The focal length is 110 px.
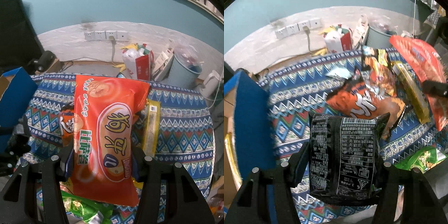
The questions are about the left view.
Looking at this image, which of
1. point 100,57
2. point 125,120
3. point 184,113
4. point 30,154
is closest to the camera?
point 125,120

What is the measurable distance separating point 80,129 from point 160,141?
225mm

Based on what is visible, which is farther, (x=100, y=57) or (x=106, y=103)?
(x=100, y=57)

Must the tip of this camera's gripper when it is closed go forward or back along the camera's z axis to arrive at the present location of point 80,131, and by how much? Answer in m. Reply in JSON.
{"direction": "back", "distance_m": 0.034}

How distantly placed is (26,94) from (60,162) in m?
0.347

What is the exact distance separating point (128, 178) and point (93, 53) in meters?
0.972

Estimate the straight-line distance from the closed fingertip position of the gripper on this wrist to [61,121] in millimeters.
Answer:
125

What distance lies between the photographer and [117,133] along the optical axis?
0.094 m

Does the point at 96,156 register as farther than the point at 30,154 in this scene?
No

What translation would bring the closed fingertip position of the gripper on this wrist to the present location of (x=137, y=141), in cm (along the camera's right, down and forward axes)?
(7.7, 3.6, 12.5)

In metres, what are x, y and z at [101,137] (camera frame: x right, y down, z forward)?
(-0.009, 0.023, 0.092)

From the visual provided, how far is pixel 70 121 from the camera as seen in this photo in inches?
8.42

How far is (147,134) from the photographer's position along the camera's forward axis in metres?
0.227

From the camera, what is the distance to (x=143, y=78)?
0.722 meters

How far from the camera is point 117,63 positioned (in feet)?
2.928

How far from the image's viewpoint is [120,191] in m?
0.081

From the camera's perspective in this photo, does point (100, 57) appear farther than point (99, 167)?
Yes

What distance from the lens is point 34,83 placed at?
1.019ft

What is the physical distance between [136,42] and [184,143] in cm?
74.9

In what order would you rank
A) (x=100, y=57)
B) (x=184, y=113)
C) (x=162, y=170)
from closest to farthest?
1. (x=162, y=170)
2. (x=184, y=113)
3. (x=100, y=57)

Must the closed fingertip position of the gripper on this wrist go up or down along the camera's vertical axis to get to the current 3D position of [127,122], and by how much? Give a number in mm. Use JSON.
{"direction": "up", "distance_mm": 26}

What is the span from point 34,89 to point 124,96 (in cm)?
37.5

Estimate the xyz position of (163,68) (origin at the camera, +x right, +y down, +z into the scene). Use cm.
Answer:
(38.9, -31.7, 67.2)

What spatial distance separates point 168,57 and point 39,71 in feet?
3.606

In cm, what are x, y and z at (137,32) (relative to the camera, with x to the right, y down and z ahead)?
(20.1, -56.6, 59.0)

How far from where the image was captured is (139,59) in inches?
22.84

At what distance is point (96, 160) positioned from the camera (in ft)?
0.285
